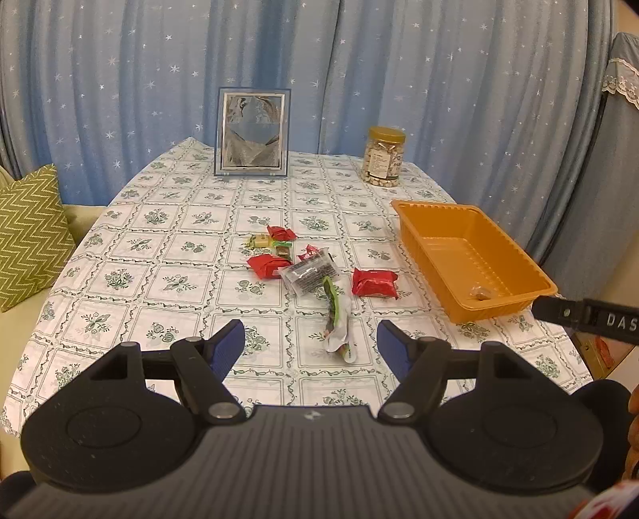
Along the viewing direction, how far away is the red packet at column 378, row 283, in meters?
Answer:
0.388 meters
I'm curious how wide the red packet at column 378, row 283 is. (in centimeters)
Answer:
3.6 centimeters
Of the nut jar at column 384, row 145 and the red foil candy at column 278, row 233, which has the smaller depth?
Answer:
the red foil candy
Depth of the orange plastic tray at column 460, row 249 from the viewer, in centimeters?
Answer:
53.1 centimeters
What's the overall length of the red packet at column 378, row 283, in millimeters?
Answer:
56 millimeters
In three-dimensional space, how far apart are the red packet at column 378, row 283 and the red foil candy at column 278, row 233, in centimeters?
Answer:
18.6 centimeters
